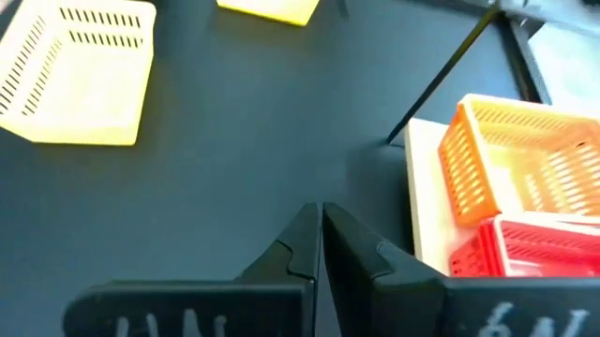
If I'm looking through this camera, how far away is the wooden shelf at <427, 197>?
around 28.4cm
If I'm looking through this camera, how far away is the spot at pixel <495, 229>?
around 20.2cm
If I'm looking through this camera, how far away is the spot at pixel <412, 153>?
around 30.7cm
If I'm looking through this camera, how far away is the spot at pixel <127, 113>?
around 26.3cm
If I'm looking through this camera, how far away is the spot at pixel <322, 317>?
around 25.5cm
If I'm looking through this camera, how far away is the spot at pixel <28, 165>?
around 26.9cm
